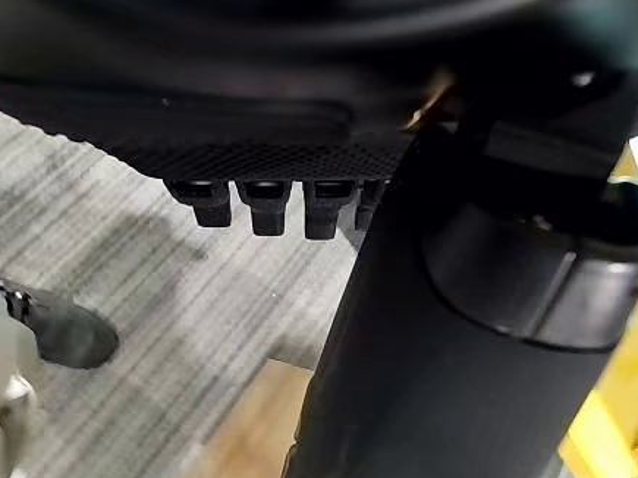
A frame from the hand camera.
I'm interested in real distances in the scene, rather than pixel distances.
Question: Please give distance of the spot at pixel <103, 374> from the spot at pixel <223, 37>.
Answer: Around 521 mm, point to point.

Question: From where this photo was taken, how far away is the spot at pixel <12, 380>?
Answer: Looks like 212 mm.

Question: Distance between the spot at pixel <280, 138> and the spot at pixel <107, 314> please
Answer: It's about 492 mm.

Question: How far into the scene is the spot at pixel <602, 302>, counting from the camera?
Answer: 63 mm from the camera.

Question: Measure the spot at pixel <602, 302> to the spot at pixel <270, 282>, straight line.
Answer: They're about 552 mm apart.

Question: Camera-to-spot at pixel <107, 314> range?
Answer: Around 490 mm.

Question: Depth-wise, the spot at pixel <270, 282> or the spot at pixel <280, 138>: which comes first?
Answer: It looks like the spot at pixel <280, 138> is nearer.

Question: Looking at this photo, is the spot at pixel <103, 374> farther from the camera than the spot at pixel <223, 37>? Return a boolean.
Answer: true

